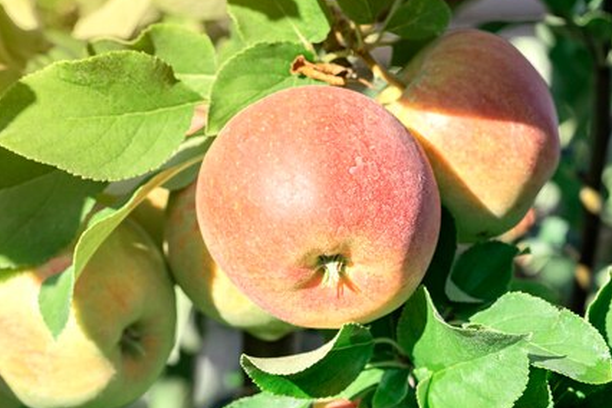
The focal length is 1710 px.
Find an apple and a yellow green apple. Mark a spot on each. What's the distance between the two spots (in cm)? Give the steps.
Apple: at (318, 207), depth ≈ 51.4 cm
Yellow green apple: at (92, 329), depth ≈ 61.9 cm
Difference in the image plane ≈ 9.0 cm
Depth difference = 61.9 - 51.4 = 10.5 cm
Straight-line distance = √(difference in the image plane² + depth difference²) = √(9.0² + 10.5²) = 13.8 cm
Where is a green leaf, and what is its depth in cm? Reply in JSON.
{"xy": [96, 115], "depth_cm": 55.5}
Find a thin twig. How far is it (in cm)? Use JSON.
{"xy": [596, 147], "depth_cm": 80.1}
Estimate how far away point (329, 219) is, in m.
0.514
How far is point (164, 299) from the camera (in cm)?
64.0
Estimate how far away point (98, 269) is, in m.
0.616
